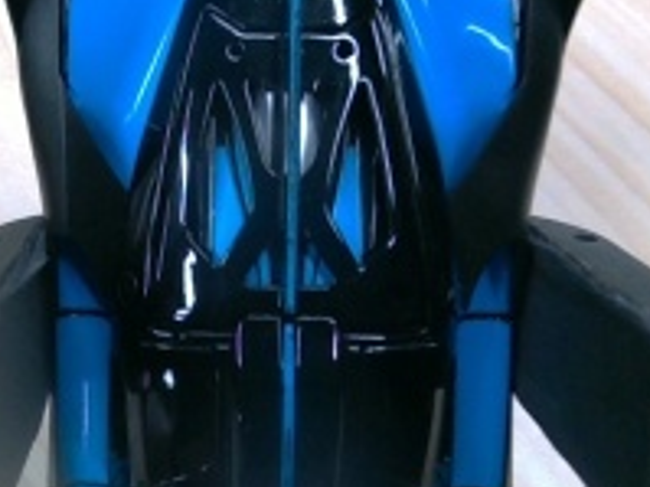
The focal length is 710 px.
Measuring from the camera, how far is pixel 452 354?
0.085 meters

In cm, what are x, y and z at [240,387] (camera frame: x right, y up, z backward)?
(-1.0, -1.6, -8.0)

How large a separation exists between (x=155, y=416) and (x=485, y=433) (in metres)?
0.038

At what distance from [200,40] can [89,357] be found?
39mm

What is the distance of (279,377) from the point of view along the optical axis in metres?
0.080

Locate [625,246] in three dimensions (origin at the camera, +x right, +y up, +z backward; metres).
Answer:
(0.066, 0.000, -0.172)

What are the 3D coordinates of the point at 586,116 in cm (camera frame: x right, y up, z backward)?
(6.2, 3.1, -18.2)

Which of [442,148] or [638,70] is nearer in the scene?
[442,148]

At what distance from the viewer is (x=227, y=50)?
78mm

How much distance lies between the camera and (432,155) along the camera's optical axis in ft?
0.271

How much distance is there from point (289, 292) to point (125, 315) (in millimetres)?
19

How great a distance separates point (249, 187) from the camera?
7.9 cm

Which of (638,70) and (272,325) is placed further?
(638,70)

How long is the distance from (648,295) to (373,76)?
0.121ft

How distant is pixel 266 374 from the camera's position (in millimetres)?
80

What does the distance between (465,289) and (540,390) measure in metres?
0.017

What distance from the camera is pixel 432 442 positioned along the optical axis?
0.085 meters

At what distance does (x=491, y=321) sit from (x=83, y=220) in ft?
0.161

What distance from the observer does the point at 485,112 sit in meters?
0.083

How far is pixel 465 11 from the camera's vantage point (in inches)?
3.16

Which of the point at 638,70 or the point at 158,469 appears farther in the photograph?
the point at 638,70
